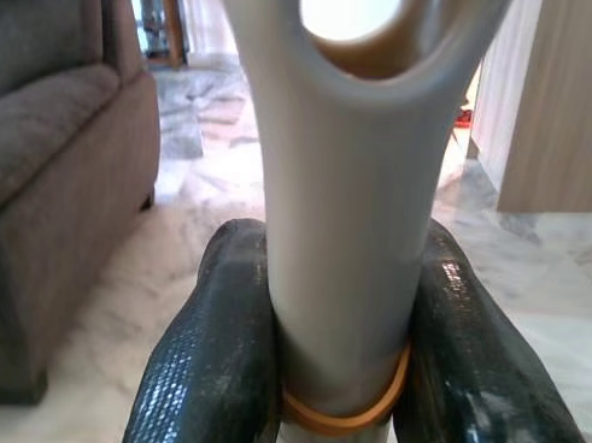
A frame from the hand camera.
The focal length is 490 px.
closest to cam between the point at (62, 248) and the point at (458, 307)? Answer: the point at (458, 307)
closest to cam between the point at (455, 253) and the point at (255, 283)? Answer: the point at (255, 283)
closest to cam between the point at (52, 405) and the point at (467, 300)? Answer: the point at (467, 300)
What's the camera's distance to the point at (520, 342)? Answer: roughly 3.1 inches
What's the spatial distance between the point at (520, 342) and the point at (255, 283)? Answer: roughly 1.8 inches
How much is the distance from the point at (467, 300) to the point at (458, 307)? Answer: roughly 0.1 inches
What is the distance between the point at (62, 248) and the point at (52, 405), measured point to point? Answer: roughly 13.4 inches
